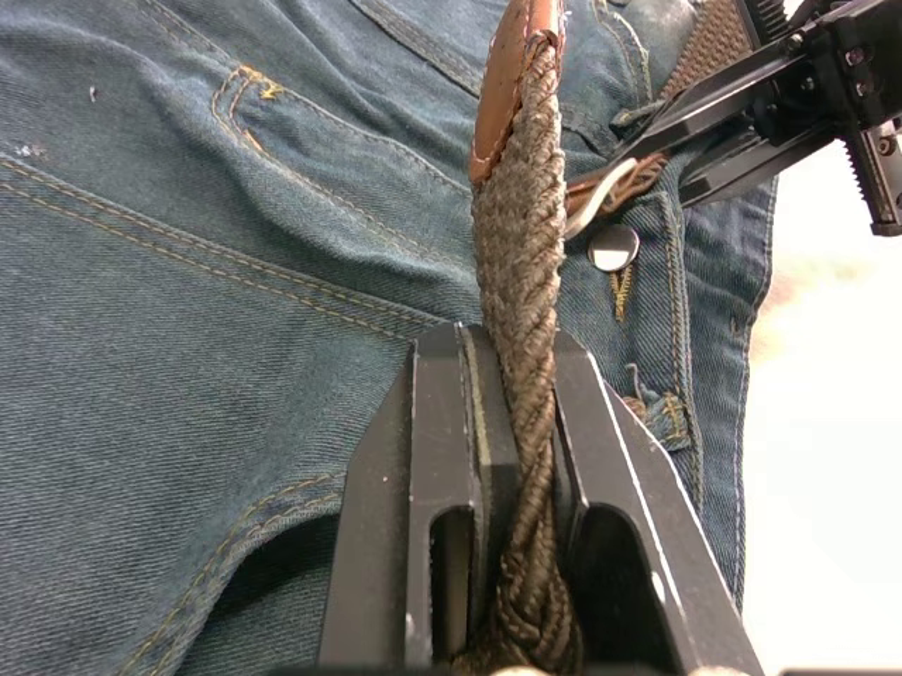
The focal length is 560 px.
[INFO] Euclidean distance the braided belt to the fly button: 14 cm
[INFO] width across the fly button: 2 cm
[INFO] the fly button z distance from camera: 20 cm
